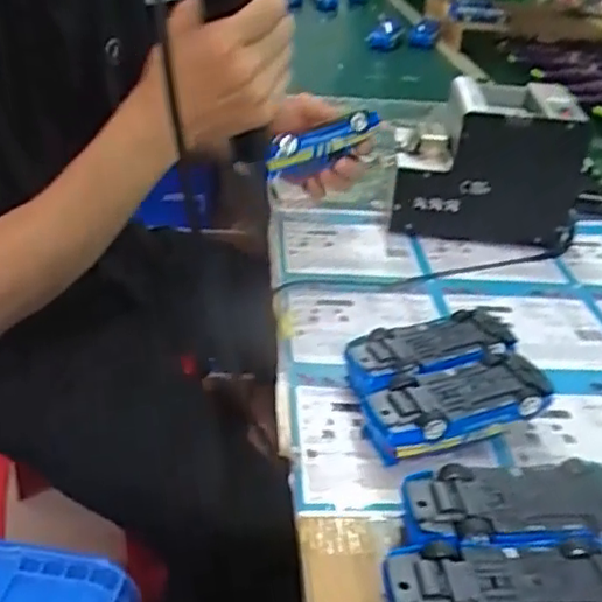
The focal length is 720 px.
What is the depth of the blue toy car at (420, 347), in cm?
55.3
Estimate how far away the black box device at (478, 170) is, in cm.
78.8
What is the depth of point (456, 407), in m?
0.482
